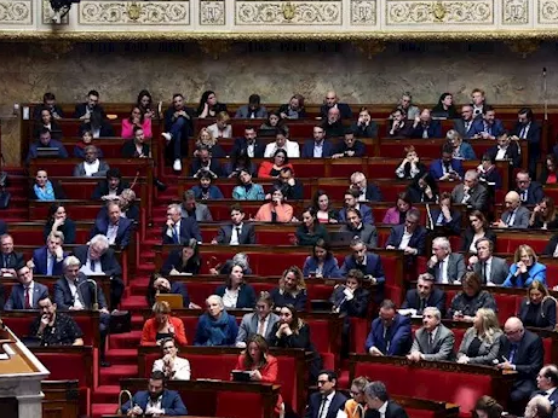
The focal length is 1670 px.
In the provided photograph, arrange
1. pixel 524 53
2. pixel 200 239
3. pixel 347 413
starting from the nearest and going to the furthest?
pixel 347 413 → pixel 200 239 → pixel 524 53

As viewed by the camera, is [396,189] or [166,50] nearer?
[396,189]

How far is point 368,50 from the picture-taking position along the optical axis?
2130 centimetres

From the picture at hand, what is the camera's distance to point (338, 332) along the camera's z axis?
561 inches

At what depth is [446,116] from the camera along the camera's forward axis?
19237 millimetres

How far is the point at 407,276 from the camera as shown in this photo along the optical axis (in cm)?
1566

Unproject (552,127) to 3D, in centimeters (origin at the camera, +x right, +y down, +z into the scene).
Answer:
(332, -99, 2019)

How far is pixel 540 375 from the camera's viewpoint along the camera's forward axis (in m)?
11.1

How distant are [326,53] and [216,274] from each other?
289 inches

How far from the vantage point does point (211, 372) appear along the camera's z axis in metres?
13.5

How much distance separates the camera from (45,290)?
14056 millimetres

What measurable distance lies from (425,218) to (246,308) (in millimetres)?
2660

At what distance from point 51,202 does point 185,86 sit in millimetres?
5328

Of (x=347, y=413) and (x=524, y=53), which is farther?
(x=524, y=53)

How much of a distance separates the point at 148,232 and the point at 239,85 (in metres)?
4.64

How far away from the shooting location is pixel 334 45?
858 inches

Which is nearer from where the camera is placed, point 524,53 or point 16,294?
point 16,294

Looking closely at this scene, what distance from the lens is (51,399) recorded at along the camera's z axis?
39.7 ft

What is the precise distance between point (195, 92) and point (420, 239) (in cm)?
695

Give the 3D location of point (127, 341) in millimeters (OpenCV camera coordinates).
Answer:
(-1335, 1174, 14914)

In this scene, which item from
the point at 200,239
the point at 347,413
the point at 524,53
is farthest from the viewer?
the point at 524,53

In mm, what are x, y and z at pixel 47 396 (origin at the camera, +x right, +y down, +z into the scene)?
(-1652, 1349, 12097)

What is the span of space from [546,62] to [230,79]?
4.12 metres
